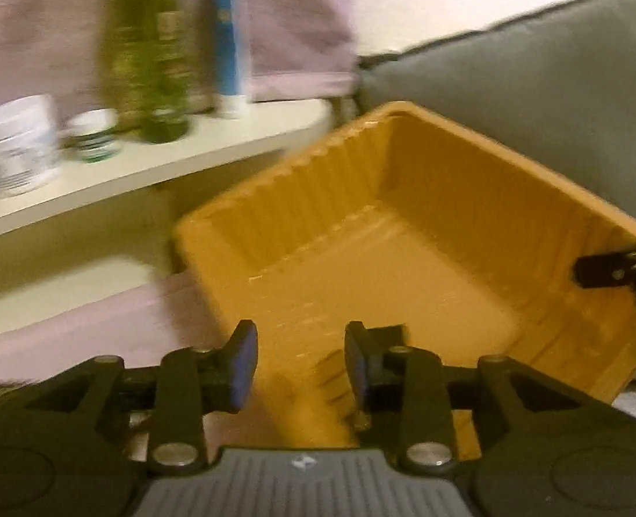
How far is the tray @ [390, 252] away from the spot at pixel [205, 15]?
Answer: About 24.1 centimeters
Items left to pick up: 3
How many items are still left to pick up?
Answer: There are 3 items left to pick up.
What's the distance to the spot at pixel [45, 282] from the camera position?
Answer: About 32.7 centimeters
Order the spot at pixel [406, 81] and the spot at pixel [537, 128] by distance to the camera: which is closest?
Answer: The spot at pixel [537, 128]
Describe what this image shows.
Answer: A black gripper is held in front of a tilted orange-yellow plastic bin with a dark object inside, next to a pale shelf holding bottles and small containers.
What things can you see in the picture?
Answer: There is an orange-yellow bin, black gripper fingers, a pale shelf holding a green bottle, two small white containers and a blue and white tube, and a grey cushion-like object.
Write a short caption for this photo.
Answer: Gripper above an orange-yellow bin
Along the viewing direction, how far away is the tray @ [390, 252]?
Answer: About 31.6 centimeters
